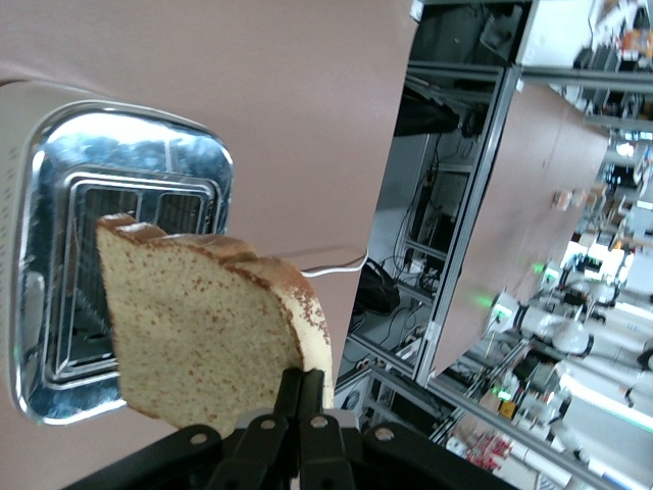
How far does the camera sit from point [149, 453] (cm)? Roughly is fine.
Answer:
10
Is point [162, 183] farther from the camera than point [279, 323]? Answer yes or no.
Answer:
yes
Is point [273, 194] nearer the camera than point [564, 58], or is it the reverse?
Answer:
point [273, 194]
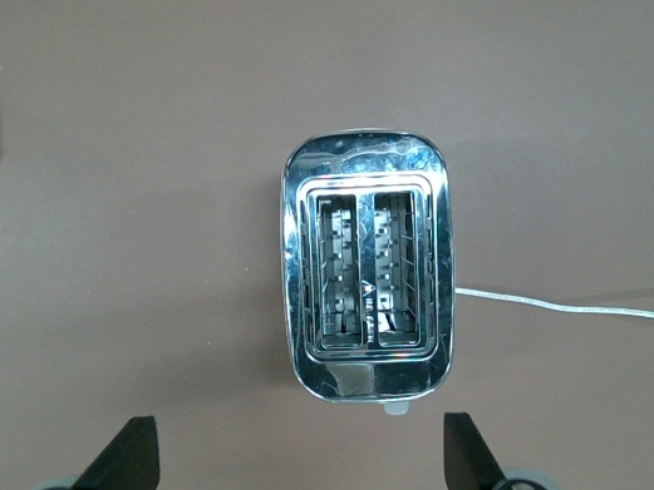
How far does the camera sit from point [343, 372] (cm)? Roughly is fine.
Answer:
44
